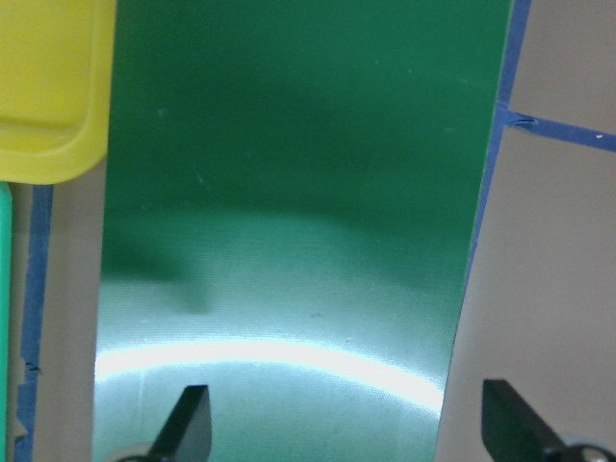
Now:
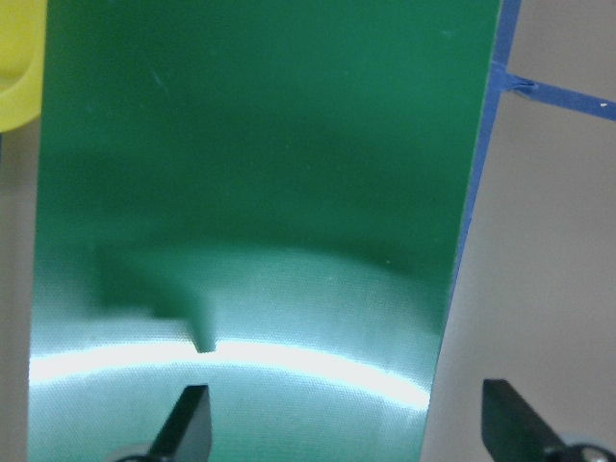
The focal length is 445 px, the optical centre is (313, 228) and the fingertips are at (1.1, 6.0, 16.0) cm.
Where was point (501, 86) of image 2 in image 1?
[504, 122]
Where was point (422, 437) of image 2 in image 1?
[436, 438]
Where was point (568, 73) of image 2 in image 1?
[566, 109]
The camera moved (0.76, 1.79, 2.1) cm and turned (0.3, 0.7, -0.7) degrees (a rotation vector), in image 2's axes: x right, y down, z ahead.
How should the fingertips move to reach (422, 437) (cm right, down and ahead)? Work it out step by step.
Same point in image 1: (436, 438)
Lens distortion: small
Without the rotation = (436, 438) rotated by (-0.3, -0.7, 0.7) degrees = (428, 442)
Disparity in x = 428 - 422 = 6 px, too small to triangulate
Depth by eye: about 18.4 cm
Right of the camera = (x - centre x) * depth / focal length = (422 - 313) * 18.4 / 445 = 4.5 cm
Down from the camera = (y - centre y) * depth / focal length = (437 - 228) * 18.4 / 445 = 8.6 cm
From the fingertips = (right, down, depth) - fingertips = (4.5, 8.6, 18.4) - (1.1, 6.0, 16.0) = (3.4, 2.6, 2.4) cm
Between the fingers? no
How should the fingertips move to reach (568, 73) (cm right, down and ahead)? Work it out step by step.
Same point in image 1: (566, 109)
Lens distortion: small
Without the rotation = (566, 109) rotated by (-0.3, -0.7, 0.7) degrees = (560, 115)
Disparity in y = 115 - 73 = 42 px
Pixels from centre = 115 - 228 = -113 px
Depth = (focal length * move down - pixels from centre * move ahead) / disparity = (445 * 1.79 - (-113) * 2.1) / 42 = (796.55 - (-237.3)) / 42 = 1033.85 / 42 = 24.6 cm
Right of the camera = (x - centre x) * depth / focal length = (568 - 313) * 24.6 / 445 = 14.1 cm
Down from the camera = (y - centre y) * depth / focal length = (73 - 228) * 24.6 / 445 = -8.6 cm
From the fingertips = (right, down, depth) - fingertips = (14.1, -8.6, 24.6) - (1.1, 6.0, 16.0) = (13.0, -14.6, 8.6) cm
Between the fingers? no
